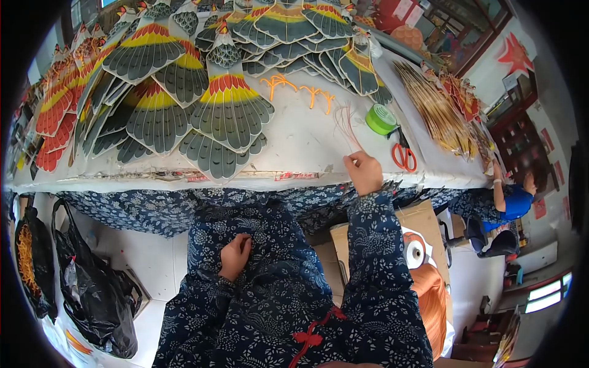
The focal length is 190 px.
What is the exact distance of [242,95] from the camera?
422 millimetres

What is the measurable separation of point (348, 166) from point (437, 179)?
519mm

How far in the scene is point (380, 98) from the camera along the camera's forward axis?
664mm

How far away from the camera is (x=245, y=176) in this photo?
40.9cm

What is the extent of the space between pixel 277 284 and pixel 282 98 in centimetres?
53.4

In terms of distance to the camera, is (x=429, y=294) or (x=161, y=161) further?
(x=429, y=294)

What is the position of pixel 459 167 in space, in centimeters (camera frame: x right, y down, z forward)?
(88.2, -11.5, 73.4)

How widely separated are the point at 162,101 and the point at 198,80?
0.365 ft

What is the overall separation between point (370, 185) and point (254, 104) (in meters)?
0.334

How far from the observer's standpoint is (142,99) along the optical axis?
1.082ft

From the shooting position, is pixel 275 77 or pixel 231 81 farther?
pixel 275 77

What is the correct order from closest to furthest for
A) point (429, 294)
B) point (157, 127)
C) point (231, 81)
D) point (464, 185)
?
point (157, 127) < point (231, 81) < point (429, 294) < point (464, 185)

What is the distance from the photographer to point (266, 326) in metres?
0.293

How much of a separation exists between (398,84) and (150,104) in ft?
3.862

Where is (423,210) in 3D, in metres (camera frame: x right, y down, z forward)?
(0.697, 0.123, 0.859)

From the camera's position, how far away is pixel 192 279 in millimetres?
427

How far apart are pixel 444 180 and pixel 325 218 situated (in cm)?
60.1

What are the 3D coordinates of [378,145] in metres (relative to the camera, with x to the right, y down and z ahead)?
(0.266, -0.139, 0.558)

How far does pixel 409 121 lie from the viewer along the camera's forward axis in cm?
69.0

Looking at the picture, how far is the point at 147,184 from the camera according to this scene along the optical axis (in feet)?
1.214

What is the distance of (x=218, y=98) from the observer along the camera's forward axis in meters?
0.398

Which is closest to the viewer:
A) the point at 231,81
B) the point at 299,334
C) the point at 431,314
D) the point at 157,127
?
the point at 299,334
